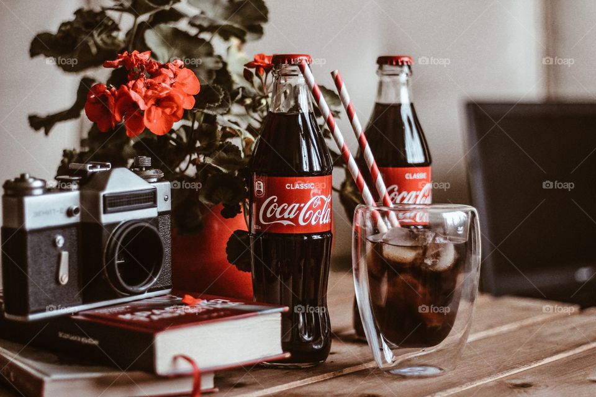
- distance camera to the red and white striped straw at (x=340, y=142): 752 millimetres
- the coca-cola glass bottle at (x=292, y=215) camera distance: 731 millimetres
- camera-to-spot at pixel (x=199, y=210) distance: 825 millimetres
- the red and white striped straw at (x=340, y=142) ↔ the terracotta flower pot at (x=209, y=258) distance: 159 millimetres
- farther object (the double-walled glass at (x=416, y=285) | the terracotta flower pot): the terracotta flower pot
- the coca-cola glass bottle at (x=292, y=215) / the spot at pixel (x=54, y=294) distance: 177 millimetres
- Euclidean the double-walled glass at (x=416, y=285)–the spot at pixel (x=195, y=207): 208 millimetres
